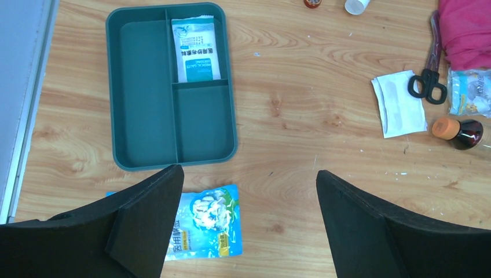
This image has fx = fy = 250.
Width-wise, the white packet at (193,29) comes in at 0.057 meters.
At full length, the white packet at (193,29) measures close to 0.093 meters.
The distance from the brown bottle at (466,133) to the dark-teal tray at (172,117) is 0.394 meters.
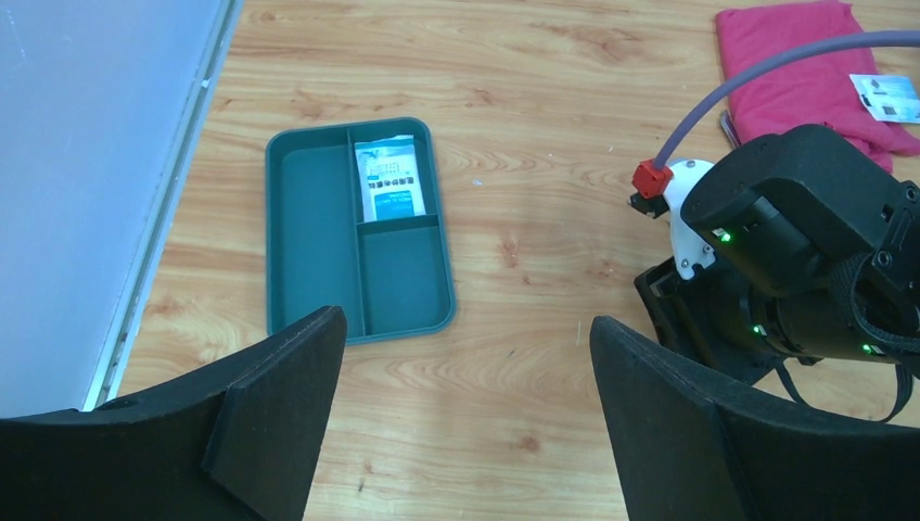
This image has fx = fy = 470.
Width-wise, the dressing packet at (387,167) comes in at 0.055 meters.
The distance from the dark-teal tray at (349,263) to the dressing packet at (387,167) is 0.104 meters.
